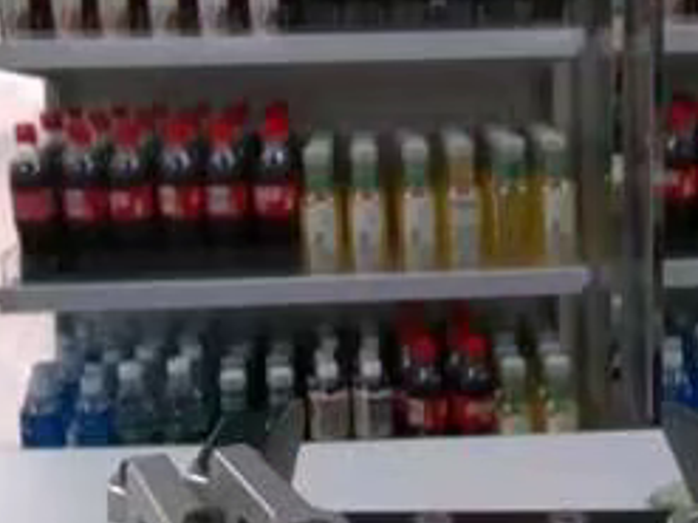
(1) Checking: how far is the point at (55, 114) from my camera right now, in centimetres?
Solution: ~151.6 centimetres.
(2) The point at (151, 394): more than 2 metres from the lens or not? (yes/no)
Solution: No.
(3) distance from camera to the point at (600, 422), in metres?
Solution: ~1.413 metres.
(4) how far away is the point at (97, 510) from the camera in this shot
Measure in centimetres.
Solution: ~55.8 centimetres.
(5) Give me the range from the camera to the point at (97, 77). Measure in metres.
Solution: ~1.694 metres.
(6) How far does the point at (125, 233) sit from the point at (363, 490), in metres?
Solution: ~0.941 metres.
